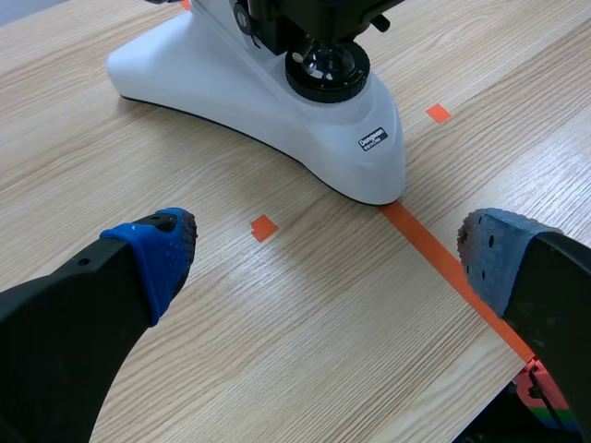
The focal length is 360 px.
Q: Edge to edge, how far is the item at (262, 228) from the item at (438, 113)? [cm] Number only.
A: 19.2
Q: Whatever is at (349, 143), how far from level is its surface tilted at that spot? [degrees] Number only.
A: 18
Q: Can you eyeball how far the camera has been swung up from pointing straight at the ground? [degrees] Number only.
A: 27
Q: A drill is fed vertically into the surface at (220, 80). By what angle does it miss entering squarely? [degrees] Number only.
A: 27
